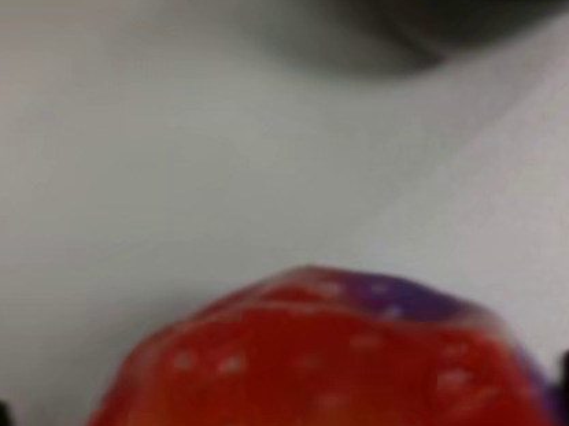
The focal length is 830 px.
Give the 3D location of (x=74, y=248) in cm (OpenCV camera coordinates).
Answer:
(-3.3, 0.6, 13.1)

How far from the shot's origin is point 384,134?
139 millimetres

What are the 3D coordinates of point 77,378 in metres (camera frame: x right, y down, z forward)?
(-0.031, 0.025, 0.127)

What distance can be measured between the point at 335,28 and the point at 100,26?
1.57 inches

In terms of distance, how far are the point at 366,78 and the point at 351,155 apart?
0.014 m

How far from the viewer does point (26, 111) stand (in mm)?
136

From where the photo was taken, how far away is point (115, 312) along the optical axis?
5.08 inches

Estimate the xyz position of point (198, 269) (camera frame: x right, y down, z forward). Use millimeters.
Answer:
(-14, 9, 131)

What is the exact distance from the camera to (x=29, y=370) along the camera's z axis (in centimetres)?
12.6

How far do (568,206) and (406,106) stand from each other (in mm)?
31

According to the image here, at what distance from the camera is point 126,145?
13.6 cm

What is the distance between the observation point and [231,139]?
13.7 centimetres

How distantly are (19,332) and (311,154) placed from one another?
0.054 m

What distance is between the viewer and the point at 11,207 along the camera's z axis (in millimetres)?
132

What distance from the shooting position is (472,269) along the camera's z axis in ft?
0.441

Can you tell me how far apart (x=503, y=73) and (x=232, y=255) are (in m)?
0.056

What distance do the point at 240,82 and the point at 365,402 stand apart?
0.233 ft

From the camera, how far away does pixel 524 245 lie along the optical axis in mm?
136
